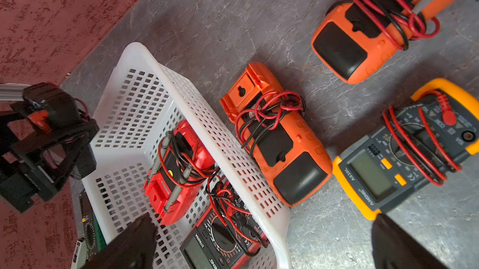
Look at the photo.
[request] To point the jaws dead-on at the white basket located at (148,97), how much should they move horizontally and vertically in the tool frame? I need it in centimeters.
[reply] left 20.1 centimeters and down 8.6 centimeters
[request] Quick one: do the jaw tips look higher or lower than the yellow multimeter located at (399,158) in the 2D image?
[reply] lower
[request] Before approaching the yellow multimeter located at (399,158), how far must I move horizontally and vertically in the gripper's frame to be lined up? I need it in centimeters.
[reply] right 13.3 centimeters and down 5.4 centimeters
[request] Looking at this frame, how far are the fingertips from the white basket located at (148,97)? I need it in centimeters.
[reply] 36.7 centimeters
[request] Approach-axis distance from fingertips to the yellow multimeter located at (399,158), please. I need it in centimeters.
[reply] 10.8 centimeters
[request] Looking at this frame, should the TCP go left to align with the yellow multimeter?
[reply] no
